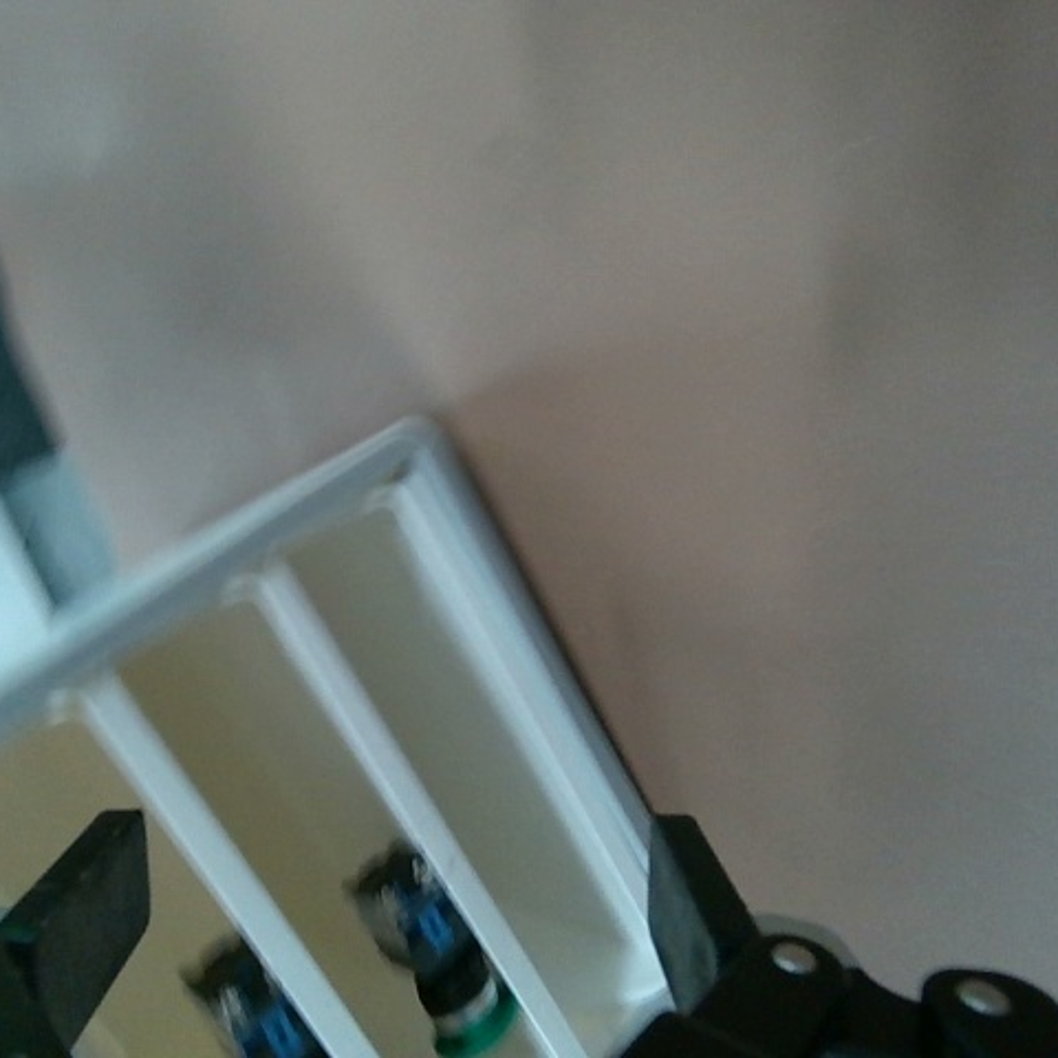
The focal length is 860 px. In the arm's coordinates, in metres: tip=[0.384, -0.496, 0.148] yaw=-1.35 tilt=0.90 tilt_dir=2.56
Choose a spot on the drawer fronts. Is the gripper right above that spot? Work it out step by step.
Drawer fronts: pixel (292, 640)
Spot straight below the gripper: (760, 503)
Error right in the picture ≈ -0.116 m
Error up in the picture ≈ -0.062 m
Picture right, in the arm's axes = (cos(yaw), sin(yaw)) = (cos(-1.35), sin(-1.35)) = (0.219, -0.976)
Picture up, in the arm's axes = (-sin(yaw), cos(yaw)) = (0.976, 0.219)
Move = error right * picture right + error up * picture up = -0.116 * (0.219, -0.976) + (-0.062) * (0.976, 0.219) = (-0.086, 0.100) m
New position = tip + move = (0.384, -0.496) + (-0.086, 0.100) = (0.298, -0.396) m
Distance to move = sqrt((-0.086)^2 + 0.100^2) = 0.132 m
Lined up (within 0.02 m)? 0.132 >= 0.02, so no
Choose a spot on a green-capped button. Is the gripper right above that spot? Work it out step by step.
Green-capped button: pixel (457, 992)
Spot straight below the gripper: (760, 503)
Error right in the picture ≈ -0.032 m
Error up in the picture ≈ -0.188 m
Picture right, in the arm's axes = (cos(yaw), sin(yaw)) = (cos(-1.35), sin(-1.35)) = (0.219, -0.976)
Picture up, in the arm's axes = (-sin(yaw), cos(yaw)) = (0.976, 0.219)
Move = error right * picture right + error up * picture up = -0.032 * (0.219, -0.976) + (-0.188) * (0.976, 0.219) = (-0.190, -0.010) m
New position = tip + move = (0.384, -0.496) + (-0.190, -0.010) = (0.194, -0.506) m
Distance to move = sqrt((-0.190)^2 + (-0.010)^2) = 0.190 m
Lined up (within 0.02 m)? 0.190 >= 0.02, so no
